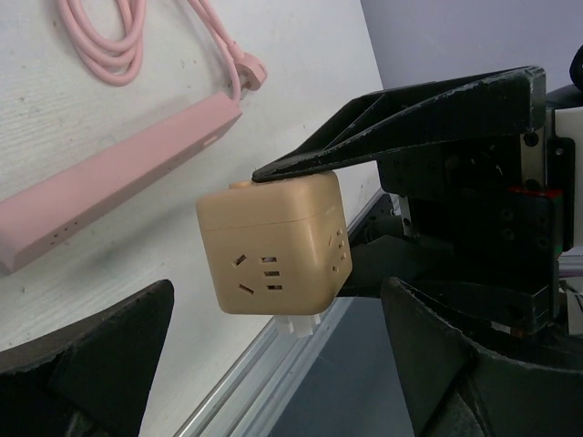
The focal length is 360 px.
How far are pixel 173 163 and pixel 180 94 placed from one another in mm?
80

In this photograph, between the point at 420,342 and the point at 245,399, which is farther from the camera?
the point at 245,399

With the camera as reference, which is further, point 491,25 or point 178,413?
point 491,25

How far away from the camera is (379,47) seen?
71.1 centimetres

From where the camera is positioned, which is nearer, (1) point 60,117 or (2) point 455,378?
(2) point 455,378

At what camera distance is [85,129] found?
24.8 cm

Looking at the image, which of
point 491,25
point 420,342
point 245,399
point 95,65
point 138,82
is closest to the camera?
point 420,342

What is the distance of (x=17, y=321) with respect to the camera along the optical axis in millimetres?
210

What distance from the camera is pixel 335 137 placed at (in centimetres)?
19.2

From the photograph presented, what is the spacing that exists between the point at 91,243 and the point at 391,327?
21.3cm

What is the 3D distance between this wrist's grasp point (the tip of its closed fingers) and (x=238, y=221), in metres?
0.03

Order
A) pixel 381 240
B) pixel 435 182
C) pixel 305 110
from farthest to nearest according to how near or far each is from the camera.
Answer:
1. pixel 305 110
2. pixel 381 240
3. pixel 435 182

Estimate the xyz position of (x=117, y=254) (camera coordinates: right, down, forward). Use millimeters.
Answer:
(-132, 24, 260)

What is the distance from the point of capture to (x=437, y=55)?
26.36 inches

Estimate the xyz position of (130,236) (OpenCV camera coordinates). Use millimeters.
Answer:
(-127, 11, 269)

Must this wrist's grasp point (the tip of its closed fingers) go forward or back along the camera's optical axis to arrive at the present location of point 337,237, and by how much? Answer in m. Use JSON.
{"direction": "forward", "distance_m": 0.019}

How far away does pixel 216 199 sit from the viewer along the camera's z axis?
15.3 centimetres

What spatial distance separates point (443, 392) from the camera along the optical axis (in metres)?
0.09

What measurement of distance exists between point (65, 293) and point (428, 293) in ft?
0.74

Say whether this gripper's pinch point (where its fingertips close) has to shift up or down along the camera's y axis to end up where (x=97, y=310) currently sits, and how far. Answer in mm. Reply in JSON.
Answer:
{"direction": "down", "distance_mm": 38}

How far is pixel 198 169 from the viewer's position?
0.32 metres

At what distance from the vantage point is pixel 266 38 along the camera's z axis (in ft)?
1.36

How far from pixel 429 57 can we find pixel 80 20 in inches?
24.52

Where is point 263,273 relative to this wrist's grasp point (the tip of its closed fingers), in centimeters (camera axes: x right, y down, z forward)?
(-0.6, -0.2, 0.3)

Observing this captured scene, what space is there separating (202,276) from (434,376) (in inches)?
10.13

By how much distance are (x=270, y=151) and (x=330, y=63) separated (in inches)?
8.52

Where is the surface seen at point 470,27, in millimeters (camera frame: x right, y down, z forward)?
(308, -344, 624)
